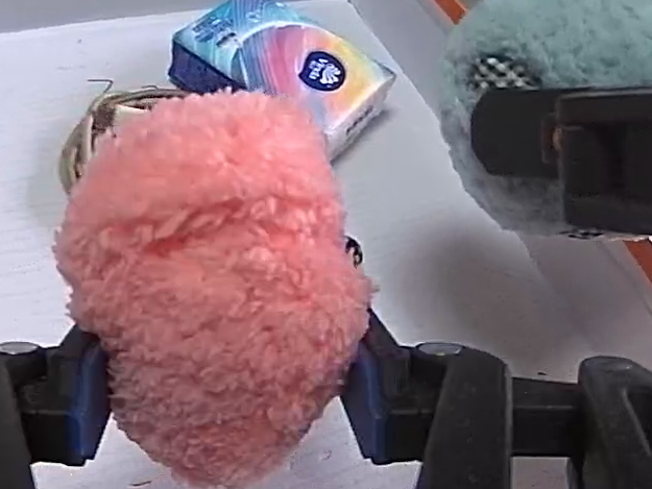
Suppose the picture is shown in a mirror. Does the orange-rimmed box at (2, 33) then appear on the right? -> Yes
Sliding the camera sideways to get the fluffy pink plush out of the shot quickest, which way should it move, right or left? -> Right
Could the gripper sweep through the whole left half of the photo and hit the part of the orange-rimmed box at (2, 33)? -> Yes
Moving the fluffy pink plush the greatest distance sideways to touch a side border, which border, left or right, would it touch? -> Right
